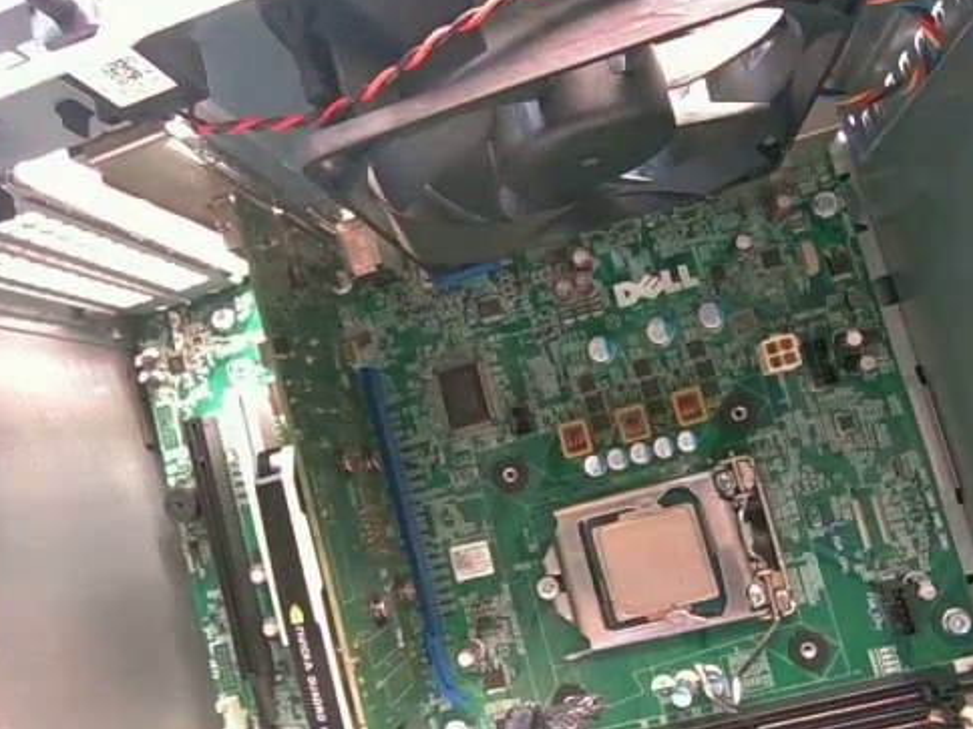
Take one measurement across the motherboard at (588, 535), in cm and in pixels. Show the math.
Physical size ≈ 24.6 cm
Endpoints: (188, 560), (944, 513)
Size in the image = √((944 - 188)² + (560 - 513)²) = 757 px
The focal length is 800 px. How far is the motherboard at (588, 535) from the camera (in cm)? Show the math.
Depth = focal length × physical size / size in the image = 800 × 24.6 / 757 = 26.0 cm
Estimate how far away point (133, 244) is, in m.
0.226
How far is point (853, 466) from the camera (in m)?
0.242
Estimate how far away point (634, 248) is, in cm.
25.7
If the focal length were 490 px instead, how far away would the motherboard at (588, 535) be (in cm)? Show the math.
Depth = focal length × physical size / size in the image = 490 × 24.6 / 757 = 15.9 cm
